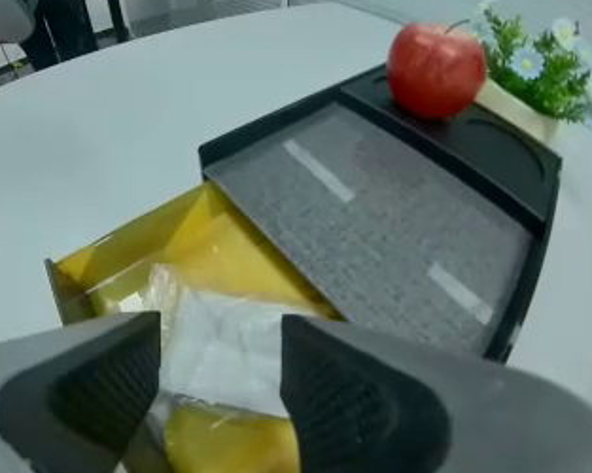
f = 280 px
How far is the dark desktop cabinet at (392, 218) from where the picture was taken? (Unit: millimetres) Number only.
185

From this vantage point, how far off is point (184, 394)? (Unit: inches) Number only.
6

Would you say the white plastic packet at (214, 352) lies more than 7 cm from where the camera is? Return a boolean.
true

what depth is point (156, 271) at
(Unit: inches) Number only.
8

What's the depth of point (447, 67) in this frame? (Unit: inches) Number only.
7

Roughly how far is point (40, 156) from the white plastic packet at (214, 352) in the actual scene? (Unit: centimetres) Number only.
30

